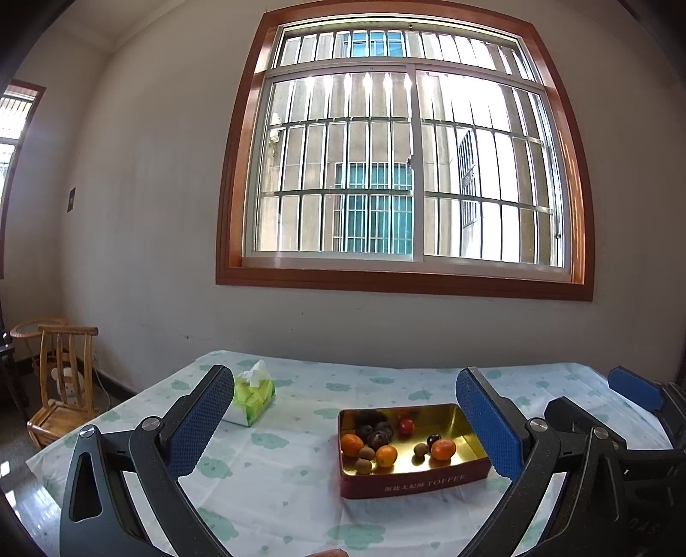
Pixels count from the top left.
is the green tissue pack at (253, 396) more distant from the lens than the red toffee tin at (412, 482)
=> Yep
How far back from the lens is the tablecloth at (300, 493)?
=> 28.8 cm
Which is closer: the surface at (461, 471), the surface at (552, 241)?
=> The surface at (461, 471)
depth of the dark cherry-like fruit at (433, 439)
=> 39.3 cm
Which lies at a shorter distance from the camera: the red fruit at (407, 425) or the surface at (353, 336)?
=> The red fruit at (407, 425)
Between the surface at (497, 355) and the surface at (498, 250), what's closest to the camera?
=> The surface at (497, 355)
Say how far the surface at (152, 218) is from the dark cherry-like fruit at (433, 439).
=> 139.4 cm
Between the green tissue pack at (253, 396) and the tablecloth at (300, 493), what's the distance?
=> 23.2 cm
